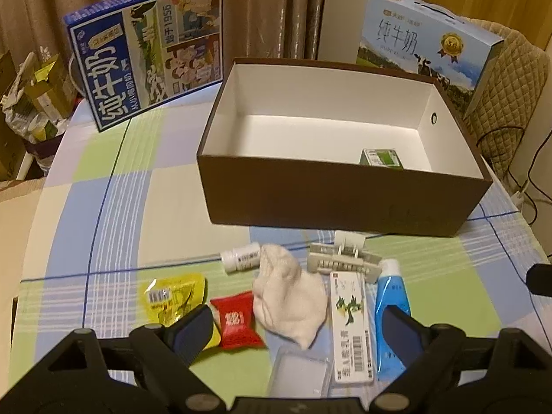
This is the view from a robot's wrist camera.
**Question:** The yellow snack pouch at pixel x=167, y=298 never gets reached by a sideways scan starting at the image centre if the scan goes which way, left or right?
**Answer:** right

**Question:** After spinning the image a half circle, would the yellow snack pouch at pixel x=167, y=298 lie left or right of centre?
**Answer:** right

